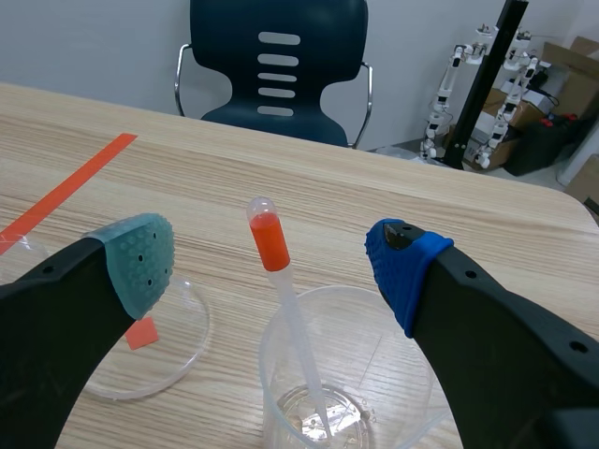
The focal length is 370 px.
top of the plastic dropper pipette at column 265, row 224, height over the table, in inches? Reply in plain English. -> It reaches 5.7 inches.
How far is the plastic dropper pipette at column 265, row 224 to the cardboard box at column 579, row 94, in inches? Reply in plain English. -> 92.2 inches or so.
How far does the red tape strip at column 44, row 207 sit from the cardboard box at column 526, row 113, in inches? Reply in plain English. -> That's roughly 79.8 inches.
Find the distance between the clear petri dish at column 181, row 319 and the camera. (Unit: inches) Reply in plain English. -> It's about 10.3 inches away.
